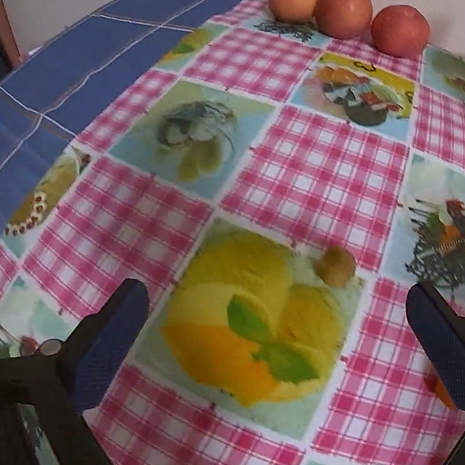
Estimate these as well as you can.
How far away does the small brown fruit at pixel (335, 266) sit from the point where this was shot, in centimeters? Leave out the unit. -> 17.6
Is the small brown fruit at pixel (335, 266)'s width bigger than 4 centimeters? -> no
